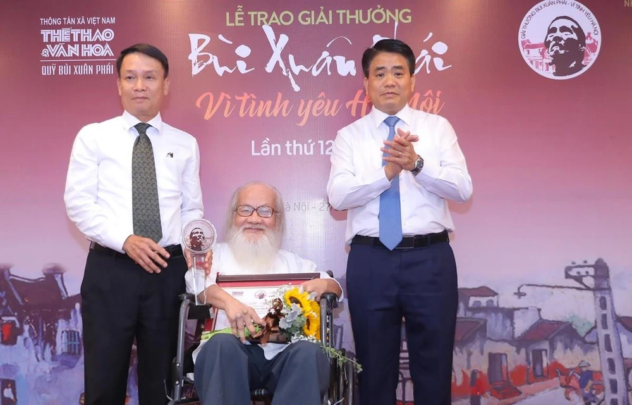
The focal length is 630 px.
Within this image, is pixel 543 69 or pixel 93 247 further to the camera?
pixel 543 69

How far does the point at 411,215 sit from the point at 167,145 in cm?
137

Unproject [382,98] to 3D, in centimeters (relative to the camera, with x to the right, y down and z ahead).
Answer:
(35, -54, 325)

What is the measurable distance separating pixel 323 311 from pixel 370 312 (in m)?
0.39

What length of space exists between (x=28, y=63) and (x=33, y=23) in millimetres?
266

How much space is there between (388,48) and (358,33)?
2.61ft

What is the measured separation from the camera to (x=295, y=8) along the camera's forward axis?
4.05m

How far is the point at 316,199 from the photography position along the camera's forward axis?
13.3 ft

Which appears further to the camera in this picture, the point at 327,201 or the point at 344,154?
the point at 327,201

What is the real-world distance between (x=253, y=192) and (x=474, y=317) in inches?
65.2

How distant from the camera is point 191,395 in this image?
3424 millimetres

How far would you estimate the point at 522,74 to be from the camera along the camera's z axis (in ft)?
13.0

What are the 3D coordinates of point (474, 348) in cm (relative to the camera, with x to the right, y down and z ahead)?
(100, 92, 396)

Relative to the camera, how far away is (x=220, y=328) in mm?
3072

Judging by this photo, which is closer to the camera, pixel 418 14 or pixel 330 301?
pixel 330 301

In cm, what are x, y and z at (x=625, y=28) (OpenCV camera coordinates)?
(194, -109, 394)

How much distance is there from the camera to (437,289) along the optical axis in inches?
121

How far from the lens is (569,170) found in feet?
12.9

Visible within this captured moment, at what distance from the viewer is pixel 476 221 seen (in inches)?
157

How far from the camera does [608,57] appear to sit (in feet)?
13.0

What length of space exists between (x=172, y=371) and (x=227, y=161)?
63.5 inches
